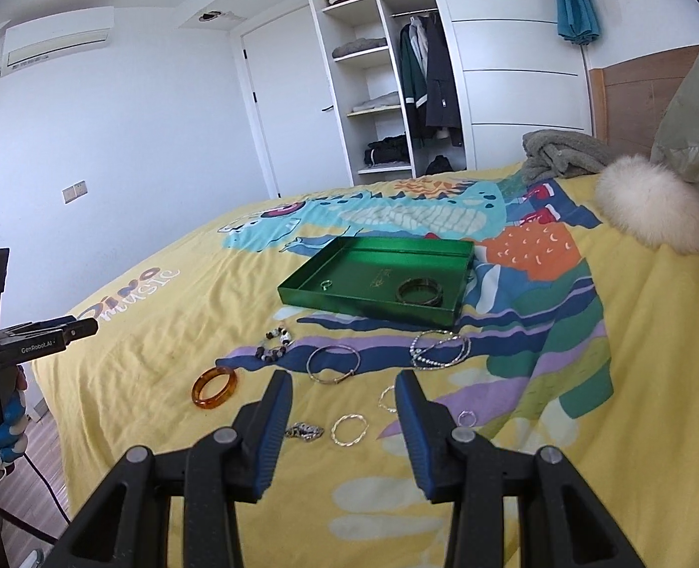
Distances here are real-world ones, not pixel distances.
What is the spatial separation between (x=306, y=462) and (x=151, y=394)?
0.969 ft

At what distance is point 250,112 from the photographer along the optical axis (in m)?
2.432

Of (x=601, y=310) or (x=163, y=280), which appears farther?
(x=163, y=280)

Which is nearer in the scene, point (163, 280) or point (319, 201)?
point (163, 280)

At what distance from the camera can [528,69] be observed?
1.064 m

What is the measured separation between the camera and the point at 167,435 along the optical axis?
316mm

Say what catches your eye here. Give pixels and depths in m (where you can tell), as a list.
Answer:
- small ring (325, 284)
- dark bangle (421, 293)
- beaded bracelet (272, 345)
- grey cloth (564, 154): 0.624 m
- green tray (298, 295): 0.509 m
- fluffy white cushion (658, 209)

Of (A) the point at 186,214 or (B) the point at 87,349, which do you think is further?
(A) the point at 186,214

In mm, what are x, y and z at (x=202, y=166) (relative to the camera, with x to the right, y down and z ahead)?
(-1177, -956, 2144)

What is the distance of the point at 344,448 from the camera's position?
0.273 metres

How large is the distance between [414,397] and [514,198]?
0.837 m

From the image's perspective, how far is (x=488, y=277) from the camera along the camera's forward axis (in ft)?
1.432

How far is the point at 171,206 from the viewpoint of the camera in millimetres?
1940

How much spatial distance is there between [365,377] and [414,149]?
5.364 feet

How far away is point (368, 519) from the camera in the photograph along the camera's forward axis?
0.655 ft

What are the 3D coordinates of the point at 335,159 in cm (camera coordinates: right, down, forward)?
(-11.7, -103.5, 239.9)

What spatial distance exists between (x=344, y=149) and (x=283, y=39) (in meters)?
1.375

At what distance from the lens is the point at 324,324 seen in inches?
18.28
